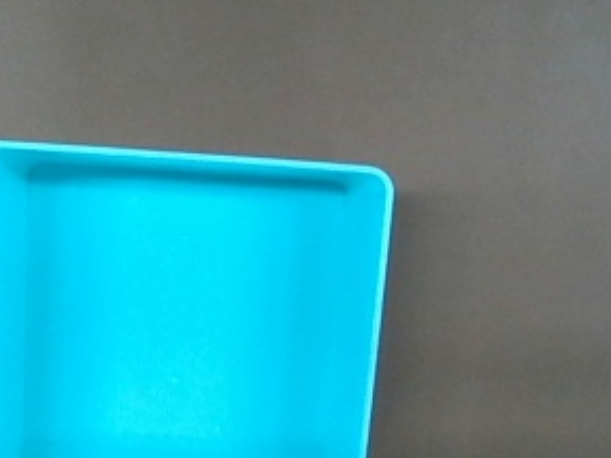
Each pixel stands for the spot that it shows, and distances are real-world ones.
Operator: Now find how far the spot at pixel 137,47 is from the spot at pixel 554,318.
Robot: 12.8 inches
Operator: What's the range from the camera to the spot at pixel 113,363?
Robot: Estimated at 21.0 inches.
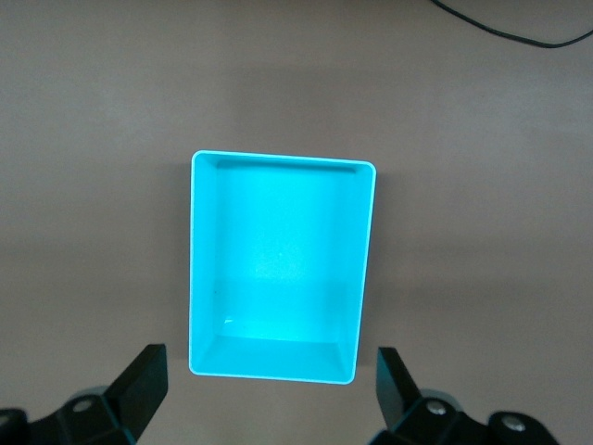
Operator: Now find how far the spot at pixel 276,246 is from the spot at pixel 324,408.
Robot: 11.4 inches
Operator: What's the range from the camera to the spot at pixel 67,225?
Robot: Estimated at 21.7 inches.
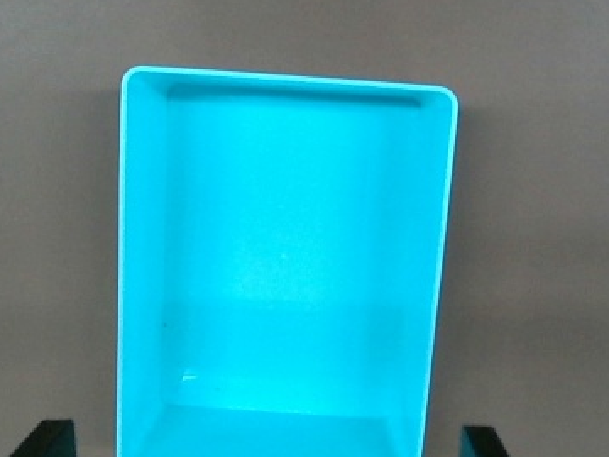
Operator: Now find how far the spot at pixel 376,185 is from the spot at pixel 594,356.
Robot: 9.6 inches
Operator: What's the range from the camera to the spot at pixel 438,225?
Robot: Estimated at 17.9 inches.
